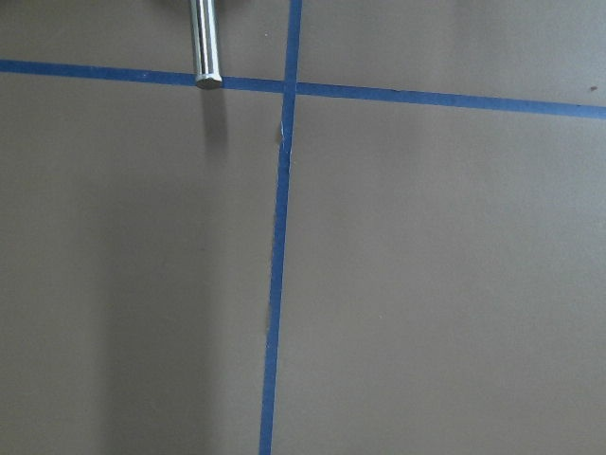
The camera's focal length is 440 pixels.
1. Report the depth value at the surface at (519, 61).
Roughly 37.1 centimetres from the viewpoint.
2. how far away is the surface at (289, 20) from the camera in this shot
It's 36.1 centimetres away.
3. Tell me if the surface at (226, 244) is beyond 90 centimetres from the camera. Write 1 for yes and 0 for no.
0
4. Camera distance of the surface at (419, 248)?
The camera is 36.9 centimetres from the surface at (419, 248).
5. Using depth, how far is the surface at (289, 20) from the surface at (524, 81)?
They're about 20.4 centimetres apart.
